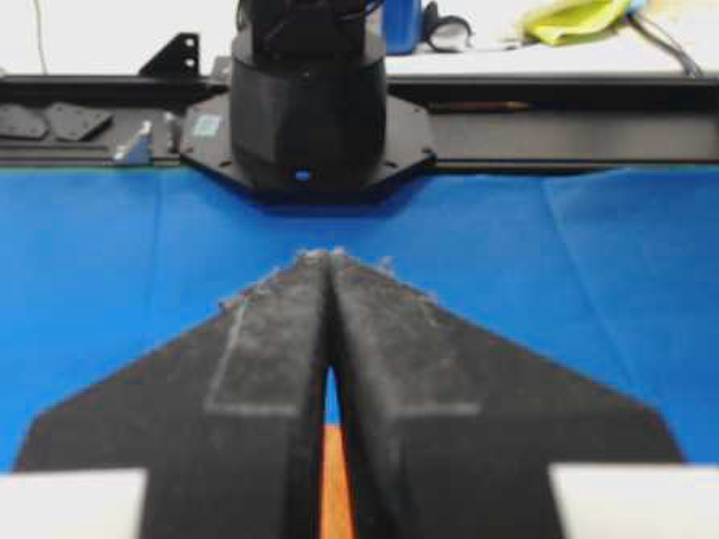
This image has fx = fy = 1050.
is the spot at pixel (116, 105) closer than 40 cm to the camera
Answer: no
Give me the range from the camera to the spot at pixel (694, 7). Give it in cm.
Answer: 123.7 cm
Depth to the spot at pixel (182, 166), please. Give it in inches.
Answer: 31.3 in
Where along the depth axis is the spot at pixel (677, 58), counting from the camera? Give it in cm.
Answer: 108.4 cm
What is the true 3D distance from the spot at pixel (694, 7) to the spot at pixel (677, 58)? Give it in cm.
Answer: 18.9 cm
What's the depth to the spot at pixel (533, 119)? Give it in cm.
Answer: 88.2 cm
